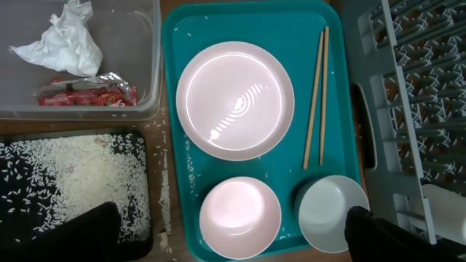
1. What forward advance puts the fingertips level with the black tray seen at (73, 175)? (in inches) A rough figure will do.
That'd be 8 in.
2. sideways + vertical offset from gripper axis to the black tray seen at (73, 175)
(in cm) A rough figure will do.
It's 24 cm to the left and 14 cm down.
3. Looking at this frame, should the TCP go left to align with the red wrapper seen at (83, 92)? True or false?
true
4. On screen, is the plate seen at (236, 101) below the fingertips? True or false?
False.
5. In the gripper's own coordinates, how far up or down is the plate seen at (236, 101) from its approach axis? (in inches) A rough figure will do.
The up/down move of the end effector in its own frame that lines it up with the plate seen at (236, 101) is 2 in down.
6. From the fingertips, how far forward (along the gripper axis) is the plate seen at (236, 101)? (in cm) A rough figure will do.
Approx. 30 cm.
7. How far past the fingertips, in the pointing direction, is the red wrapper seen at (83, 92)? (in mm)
241 mm ahead.
